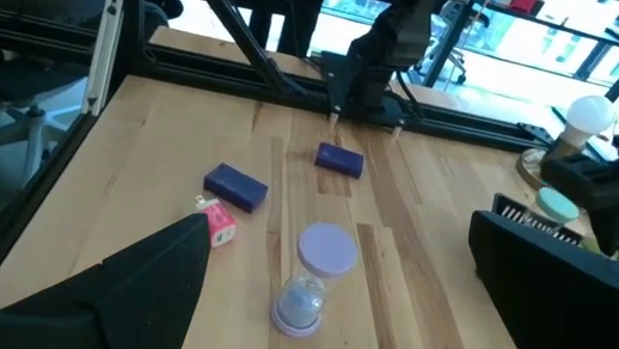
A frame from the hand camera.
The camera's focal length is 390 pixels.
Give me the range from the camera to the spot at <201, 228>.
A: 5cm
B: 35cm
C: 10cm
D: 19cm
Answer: C: 10cm
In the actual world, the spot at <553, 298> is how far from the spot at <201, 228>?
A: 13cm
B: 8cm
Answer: B: 8cm
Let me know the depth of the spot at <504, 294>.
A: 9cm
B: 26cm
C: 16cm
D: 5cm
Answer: A: 9cm
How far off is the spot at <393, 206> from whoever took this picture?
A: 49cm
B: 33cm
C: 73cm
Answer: A: 49cm
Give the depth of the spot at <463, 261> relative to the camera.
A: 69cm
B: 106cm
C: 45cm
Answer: C: 45cm
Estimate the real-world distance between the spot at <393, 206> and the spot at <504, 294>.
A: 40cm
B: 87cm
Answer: A: 40cm
